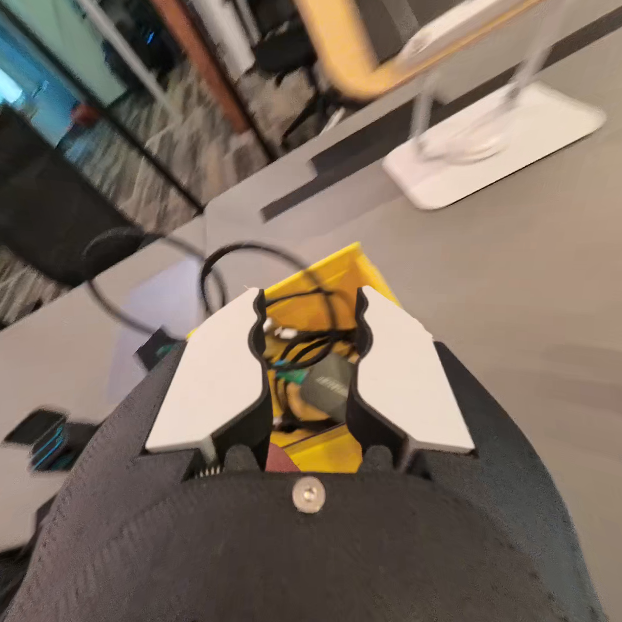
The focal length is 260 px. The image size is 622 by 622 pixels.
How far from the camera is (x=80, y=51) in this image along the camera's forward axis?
431.2 centimetres

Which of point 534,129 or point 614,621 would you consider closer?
point 614,621

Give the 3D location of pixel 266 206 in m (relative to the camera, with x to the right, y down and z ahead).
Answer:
(-0.090, -0.211, 0.535)

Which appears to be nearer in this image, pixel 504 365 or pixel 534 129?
pixel 504 365

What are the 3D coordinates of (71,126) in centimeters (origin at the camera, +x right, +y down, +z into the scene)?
(-441.4, -339.6, 489.5)

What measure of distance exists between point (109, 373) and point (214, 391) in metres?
0.574

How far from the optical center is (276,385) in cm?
30.3

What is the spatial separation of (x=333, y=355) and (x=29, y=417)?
479mm

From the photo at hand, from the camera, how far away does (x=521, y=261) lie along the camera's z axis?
29.0cm

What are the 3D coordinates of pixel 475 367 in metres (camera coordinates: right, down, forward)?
(0.163, 0.056, 0.262)

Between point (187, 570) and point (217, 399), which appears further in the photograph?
point (217, 399)

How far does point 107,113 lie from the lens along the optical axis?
1.261m

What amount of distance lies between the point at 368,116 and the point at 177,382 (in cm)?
63.9

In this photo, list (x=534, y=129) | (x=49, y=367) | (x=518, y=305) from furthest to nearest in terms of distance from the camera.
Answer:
(x=49, y=367) → (x=534, y=129) → (x=518, y=305)

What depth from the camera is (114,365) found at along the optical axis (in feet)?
1.689

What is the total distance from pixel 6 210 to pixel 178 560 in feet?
4.266

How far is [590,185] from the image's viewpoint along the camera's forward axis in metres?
0.297

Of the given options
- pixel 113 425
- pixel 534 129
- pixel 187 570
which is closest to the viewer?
pixel 187 570

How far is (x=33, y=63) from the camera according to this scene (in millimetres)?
4314

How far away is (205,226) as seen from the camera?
23.44 inches

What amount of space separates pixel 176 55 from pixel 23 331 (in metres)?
6.492

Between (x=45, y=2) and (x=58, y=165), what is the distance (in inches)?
236.23

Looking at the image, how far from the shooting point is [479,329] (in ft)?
0.905
